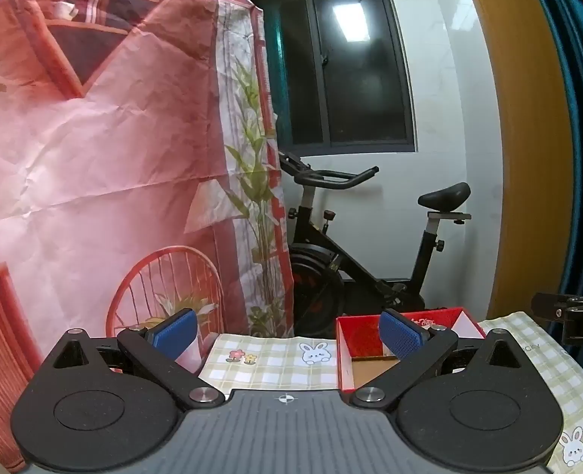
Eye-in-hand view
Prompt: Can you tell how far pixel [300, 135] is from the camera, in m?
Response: 1.66m

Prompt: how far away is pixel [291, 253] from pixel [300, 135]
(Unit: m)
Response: 0.77m

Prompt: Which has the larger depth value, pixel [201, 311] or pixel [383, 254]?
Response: pixel [383, 254]

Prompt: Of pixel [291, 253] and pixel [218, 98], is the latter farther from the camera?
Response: no

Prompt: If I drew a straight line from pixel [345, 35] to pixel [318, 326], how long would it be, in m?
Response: 1.71m

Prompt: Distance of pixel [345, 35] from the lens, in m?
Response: 1.38m

